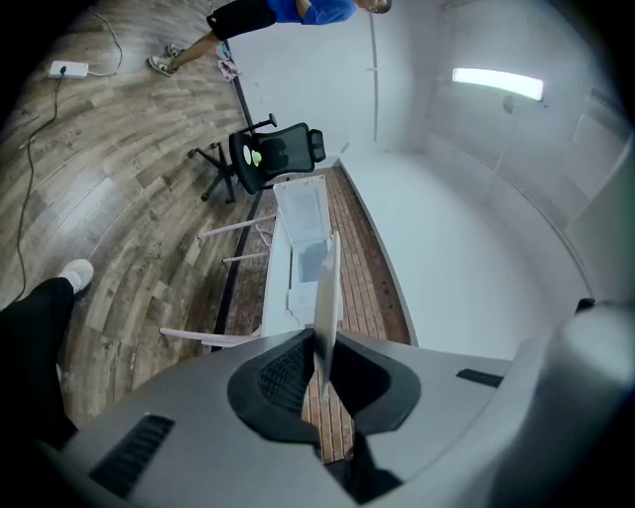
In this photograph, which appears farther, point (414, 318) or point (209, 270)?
point (209, 270)

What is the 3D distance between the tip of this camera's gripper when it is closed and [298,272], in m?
0.706

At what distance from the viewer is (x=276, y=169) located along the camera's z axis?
4.680 ft

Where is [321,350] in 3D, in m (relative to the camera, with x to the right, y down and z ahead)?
(0.002, 0.067, 0.094)

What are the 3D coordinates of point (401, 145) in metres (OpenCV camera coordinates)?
(1.612, -2.132, 2.325)

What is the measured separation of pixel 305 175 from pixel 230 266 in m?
2.008

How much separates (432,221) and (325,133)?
2296 mm

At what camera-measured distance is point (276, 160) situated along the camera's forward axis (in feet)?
4.535

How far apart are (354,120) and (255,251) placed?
8.756 feet

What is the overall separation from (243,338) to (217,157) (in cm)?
172.9

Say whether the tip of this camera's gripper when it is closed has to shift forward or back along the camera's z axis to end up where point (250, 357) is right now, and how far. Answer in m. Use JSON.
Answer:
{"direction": "back", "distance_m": 0.048}

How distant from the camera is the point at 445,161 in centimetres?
180.8

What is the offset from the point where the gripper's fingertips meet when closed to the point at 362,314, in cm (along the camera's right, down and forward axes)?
(30.2, 36.7, 88.1)

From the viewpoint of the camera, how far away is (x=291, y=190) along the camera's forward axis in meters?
0.685

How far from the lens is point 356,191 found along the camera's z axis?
5.736 feet

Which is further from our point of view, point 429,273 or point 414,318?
point 429,273

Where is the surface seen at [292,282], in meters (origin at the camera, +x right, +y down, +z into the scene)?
(-0.135, 0.144, 0.754)

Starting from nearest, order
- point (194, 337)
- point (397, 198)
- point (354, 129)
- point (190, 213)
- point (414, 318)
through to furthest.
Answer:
point (194, 337), point (414, 318), point (190, 213), point (397, 198), point (354, 129)

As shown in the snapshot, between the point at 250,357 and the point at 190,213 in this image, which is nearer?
the point at 250,357

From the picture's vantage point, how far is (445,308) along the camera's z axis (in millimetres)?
769

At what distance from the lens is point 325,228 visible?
86.3 centimetres

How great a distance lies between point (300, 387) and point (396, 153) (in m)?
3.474

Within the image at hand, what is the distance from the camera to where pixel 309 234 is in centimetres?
89.0

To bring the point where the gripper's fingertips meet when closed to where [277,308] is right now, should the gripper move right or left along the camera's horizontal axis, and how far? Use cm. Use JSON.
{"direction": "left", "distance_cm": 16.5}

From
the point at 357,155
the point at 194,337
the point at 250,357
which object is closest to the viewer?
the point at 250,357

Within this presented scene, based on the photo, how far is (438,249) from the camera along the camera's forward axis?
3.400 feet

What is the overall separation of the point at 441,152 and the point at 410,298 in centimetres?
272.9
